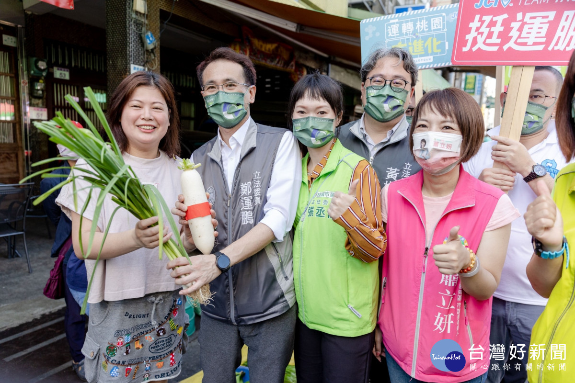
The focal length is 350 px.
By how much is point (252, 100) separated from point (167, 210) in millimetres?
955

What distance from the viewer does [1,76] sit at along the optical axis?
6.41 meters

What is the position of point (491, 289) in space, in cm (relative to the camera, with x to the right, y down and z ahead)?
(88, 42, 152)

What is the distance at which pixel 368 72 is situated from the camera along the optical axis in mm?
2240

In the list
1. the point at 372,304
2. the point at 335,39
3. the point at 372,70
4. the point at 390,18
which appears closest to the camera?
the point at 372,304

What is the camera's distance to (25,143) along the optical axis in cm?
684

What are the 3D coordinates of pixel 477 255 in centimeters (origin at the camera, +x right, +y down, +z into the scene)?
(85, 29, 156)

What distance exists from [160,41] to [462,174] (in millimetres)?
7009

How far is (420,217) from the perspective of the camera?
167 cm

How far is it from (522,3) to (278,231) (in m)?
1.89

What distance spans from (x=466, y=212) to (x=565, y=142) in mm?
485

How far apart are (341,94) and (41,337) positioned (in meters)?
3.81

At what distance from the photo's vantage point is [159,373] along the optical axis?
2043 mm

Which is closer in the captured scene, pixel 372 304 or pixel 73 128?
pixel 73 128

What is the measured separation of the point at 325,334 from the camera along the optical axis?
1876 mm

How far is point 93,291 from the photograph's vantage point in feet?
6.16

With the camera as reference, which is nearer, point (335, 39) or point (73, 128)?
point (73, 128)

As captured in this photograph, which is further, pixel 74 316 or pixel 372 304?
pixel 74 316

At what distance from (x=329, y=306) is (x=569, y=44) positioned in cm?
193

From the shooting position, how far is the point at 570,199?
137cm

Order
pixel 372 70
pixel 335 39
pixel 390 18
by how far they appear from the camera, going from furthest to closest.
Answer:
pixel 335 39 → pixel 390 18 → pixel 372 70

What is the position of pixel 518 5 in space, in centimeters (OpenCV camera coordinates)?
(132, -106, 201)

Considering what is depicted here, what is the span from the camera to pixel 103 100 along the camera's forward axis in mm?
7875
